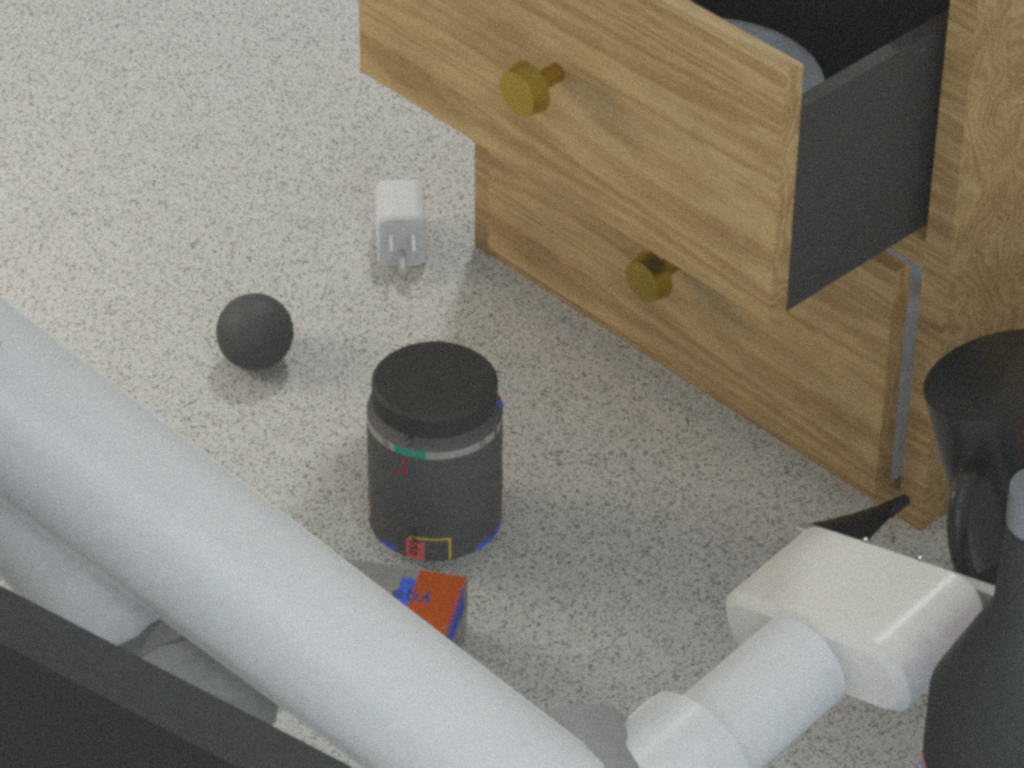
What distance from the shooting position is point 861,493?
1917 mm

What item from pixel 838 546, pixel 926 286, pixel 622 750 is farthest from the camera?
pixel 926 286

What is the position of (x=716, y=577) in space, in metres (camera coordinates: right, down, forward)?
(0.105, 0.100, 1.865)

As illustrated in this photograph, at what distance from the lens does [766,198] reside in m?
1.694

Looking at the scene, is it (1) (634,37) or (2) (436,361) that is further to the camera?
(2) (436,361)

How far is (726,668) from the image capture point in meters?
1.618

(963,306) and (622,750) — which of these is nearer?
(622,750)

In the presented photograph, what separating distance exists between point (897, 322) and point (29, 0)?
2.315ft

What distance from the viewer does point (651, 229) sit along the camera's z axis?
69.71 inches

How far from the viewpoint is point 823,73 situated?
6.125 ft

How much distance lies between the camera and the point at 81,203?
6.925ft

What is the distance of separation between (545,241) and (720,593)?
256 millimetres

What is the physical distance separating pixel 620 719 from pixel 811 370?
0.345 meters

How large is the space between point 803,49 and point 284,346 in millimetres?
338

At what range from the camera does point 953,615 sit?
5.329 ft

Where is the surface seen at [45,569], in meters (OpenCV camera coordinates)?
(-0.191, 0.076, 1.478)

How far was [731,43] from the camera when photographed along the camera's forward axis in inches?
65.46

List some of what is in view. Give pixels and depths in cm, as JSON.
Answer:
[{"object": "mug", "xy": [978, 441], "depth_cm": 167.6}, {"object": "jar", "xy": [434, 451], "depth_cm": 181.8}]
